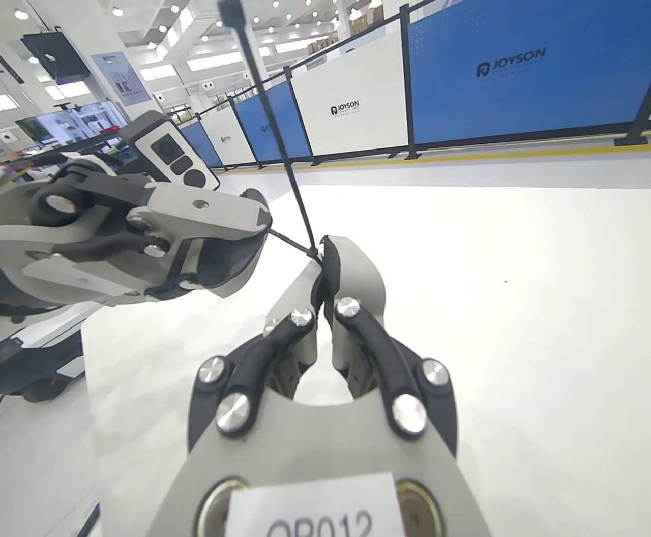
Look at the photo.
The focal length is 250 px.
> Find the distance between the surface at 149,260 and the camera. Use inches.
Close to 4.7 inches.
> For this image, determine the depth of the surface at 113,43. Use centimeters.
The depth is 317.3 centimeters.
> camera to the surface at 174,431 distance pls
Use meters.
It's about 0.210 meters away.
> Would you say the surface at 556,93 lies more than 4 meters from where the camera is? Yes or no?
no
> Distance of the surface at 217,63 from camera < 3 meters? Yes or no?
no
